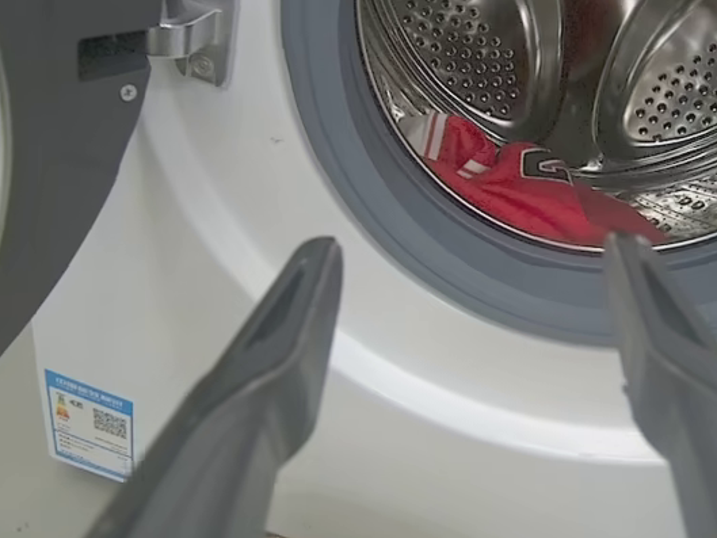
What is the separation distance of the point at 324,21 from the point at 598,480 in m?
0.33

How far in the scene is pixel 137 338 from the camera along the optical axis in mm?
479

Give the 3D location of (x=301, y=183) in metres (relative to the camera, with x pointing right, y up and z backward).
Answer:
(-0.031, 0.048, -0.389)

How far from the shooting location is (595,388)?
412 millimetres

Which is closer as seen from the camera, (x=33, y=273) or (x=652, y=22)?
(x=33, y=273)

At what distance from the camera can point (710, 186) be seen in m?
0.63

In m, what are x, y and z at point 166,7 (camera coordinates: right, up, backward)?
(-0.093, 0.127, -0.337)

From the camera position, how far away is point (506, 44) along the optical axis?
2.225 feet

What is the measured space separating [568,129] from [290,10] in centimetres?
47.5

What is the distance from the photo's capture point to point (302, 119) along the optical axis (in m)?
0.36

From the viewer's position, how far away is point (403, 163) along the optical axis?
43.1 cm

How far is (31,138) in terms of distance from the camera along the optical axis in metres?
0.29

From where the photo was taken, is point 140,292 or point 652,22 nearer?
point 140,292

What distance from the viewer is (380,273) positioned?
0.41 meters

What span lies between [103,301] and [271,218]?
0.436 ft

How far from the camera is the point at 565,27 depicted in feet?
2.12

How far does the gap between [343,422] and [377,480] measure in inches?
2.46

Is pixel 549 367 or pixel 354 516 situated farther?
pixel 354 516

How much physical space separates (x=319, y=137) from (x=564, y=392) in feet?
0.72

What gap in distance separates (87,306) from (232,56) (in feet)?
0.69

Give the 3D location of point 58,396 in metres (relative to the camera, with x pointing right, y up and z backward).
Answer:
(-0.217, -0.093, -0.549)

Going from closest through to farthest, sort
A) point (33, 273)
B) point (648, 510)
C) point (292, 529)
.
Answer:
point (33, 273) < point (648, 510) < point (292, 529)

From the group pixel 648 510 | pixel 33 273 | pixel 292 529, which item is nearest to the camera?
pixel 33 273
